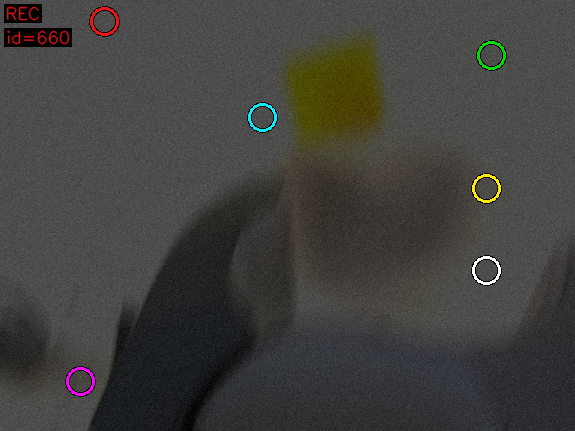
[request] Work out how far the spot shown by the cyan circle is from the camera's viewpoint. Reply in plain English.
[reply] 20.6 cm from the camera.
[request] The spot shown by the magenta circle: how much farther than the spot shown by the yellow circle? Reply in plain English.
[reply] It's 14.2 cm deeper.
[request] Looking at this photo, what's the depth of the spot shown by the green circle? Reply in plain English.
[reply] 17.6 cm from the camera.
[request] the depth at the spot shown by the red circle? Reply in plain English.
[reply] 19.4 cm.
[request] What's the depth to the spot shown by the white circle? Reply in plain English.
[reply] 23.2 cm from the camera.
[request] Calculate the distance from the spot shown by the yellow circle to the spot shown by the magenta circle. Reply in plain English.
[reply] My estimate is 40.0 cm.
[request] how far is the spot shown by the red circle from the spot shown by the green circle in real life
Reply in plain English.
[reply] Around 20.8 cm.
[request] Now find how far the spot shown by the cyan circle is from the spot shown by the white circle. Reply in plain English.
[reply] 17.7 cm
